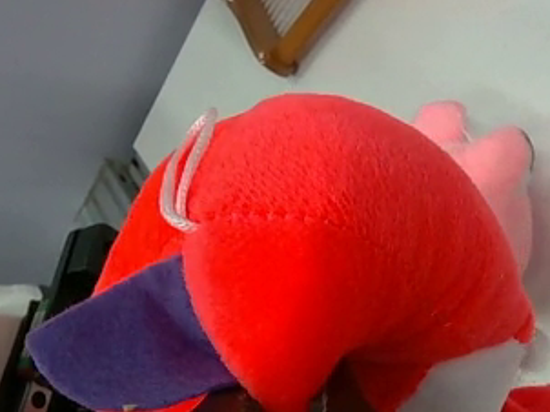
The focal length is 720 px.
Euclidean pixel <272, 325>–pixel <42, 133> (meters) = 0.778
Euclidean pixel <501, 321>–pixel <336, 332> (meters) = 0.051
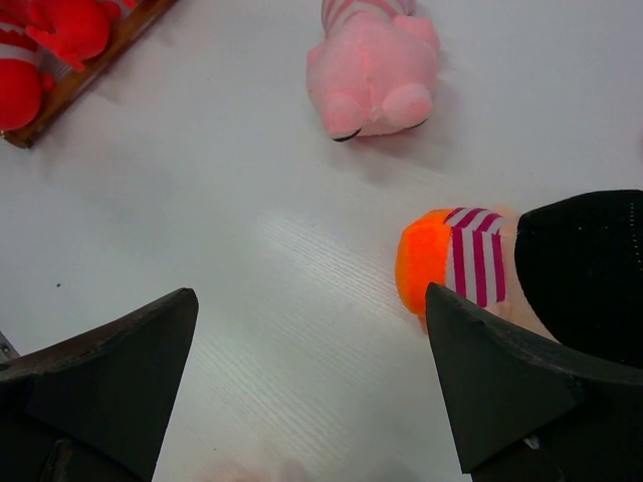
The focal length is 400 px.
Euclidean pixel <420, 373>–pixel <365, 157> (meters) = 0.196
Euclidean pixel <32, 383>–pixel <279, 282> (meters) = 0.294
